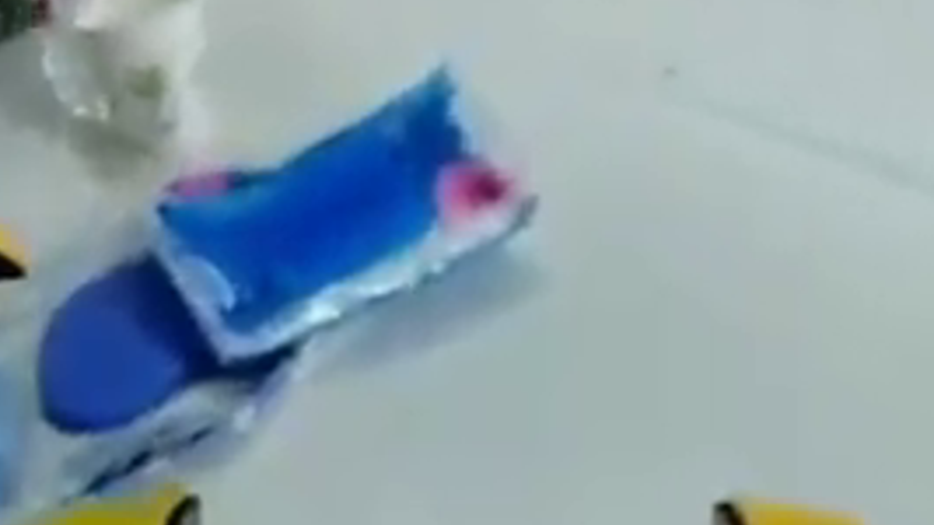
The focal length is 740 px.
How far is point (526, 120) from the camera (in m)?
0.40
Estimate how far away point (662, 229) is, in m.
0.32
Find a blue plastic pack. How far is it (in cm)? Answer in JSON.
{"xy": [274, 253], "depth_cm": 26.7}
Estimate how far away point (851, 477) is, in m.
0.20
